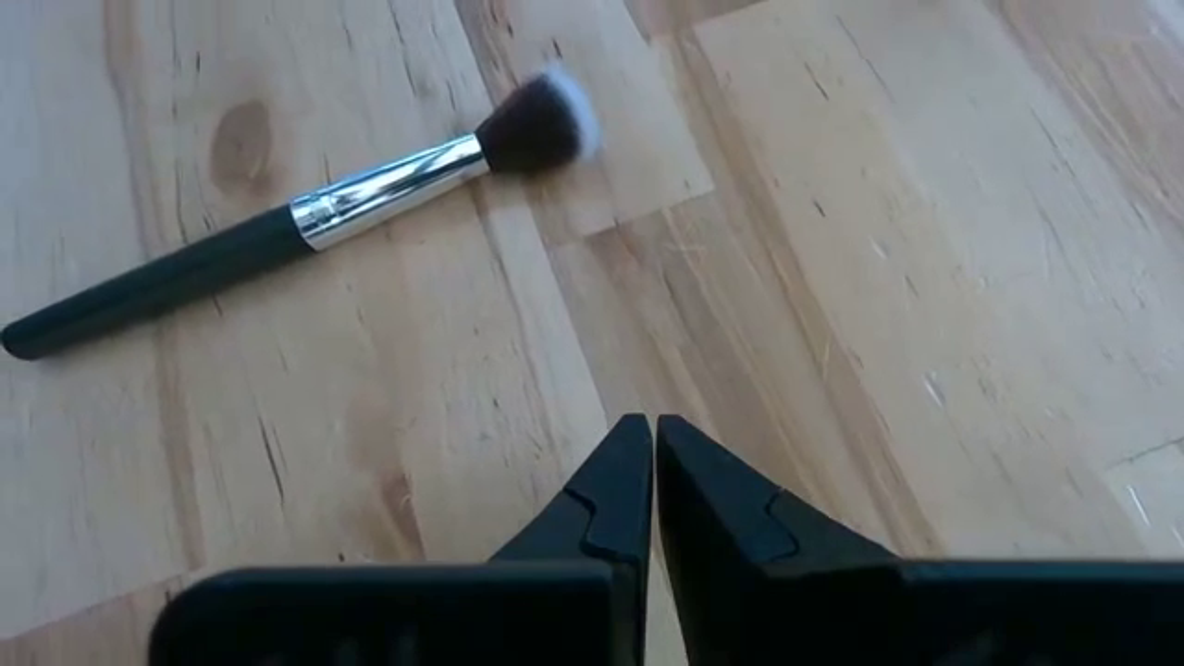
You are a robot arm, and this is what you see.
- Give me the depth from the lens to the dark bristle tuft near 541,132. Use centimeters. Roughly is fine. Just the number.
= 14
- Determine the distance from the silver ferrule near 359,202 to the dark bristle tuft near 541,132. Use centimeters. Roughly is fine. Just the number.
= 5
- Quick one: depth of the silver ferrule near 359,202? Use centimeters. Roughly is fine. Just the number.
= 14
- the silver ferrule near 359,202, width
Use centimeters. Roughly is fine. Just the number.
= 1
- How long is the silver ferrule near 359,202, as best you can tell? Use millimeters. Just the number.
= 46
